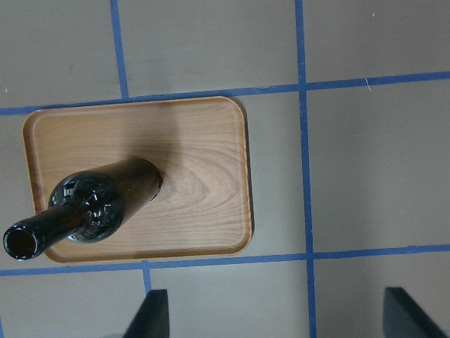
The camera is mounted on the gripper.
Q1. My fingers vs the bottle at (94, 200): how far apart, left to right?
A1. About 0.159 meters to the left.

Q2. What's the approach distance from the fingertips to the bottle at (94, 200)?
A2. Close to 0.178 meters.

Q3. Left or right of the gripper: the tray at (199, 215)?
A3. My answer: left.

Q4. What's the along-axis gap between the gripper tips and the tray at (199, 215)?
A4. That'd be 0.347 meters.

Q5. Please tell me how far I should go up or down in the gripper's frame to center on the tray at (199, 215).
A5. Go 0.047 meters down.

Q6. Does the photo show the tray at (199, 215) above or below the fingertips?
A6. In the photo, the tray at (199, 215) is above the fingertips.

